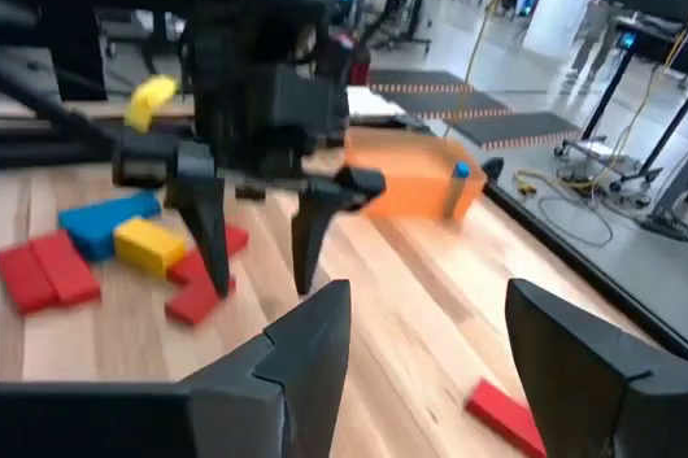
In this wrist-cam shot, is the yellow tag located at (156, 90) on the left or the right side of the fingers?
The yellow tag located at (156, 90)? left.

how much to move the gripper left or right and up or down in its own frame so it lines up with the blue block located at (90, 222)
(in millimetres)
Shift 301 millimetres to the left and 84 millimetres down.

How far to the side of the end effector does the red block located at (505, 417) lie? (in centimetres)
Maybe 8.8 centimetres to the right.

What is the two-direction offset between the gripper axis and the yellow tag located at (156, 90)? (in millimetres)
To center the yellow tag located at (156, 90) on the tool axis, the gripper moves 144 millimetres to the left and 44 millimetres up.

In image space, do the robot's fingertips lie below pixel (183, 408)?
No.

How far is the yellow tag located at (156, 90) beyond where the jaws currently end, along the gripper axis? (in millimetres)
157 millimetres from the fingertips.

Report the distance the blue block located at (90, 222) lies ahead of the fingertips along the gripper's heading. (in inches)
Approx. 11.2 inches.

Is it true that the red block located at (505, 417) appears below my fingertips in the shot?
Yes.

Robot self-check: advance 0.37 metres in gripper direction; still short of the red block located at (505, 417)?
no

